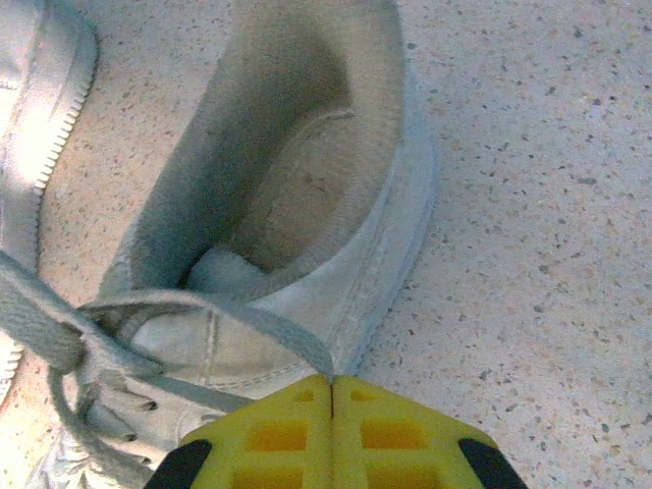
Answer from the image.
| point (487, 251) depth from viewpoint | 7 inches |
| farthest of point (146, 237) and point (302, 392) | point (146, 237) |
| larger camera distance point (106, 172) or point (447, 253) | point (106, 172) |
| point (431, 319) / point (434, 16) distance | 6 inches |
